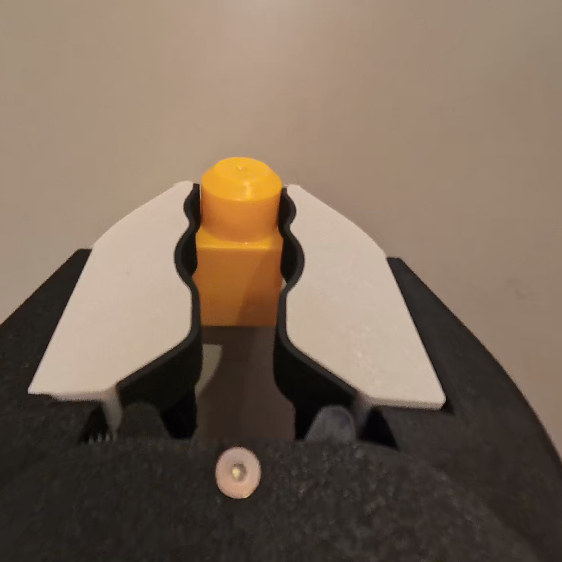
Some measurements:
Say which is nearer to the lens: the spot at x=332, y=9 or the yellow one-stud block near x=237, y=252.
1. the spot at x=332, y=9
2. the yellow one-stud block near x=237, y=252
2
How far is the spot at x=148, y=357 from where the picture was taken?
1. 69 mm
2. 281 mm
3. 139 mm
1
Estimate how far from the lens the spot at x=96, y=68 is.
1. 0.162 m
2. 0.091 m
1
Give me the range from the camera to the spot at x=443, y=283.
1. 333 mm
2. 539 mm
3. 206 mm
3
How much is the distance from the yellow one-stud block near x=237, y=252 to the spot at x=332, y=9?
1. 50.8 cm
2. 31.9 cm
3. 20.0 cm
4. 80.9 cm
3
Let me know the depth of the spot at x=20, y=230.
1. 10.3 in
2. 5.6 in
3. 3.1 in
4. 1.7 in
2
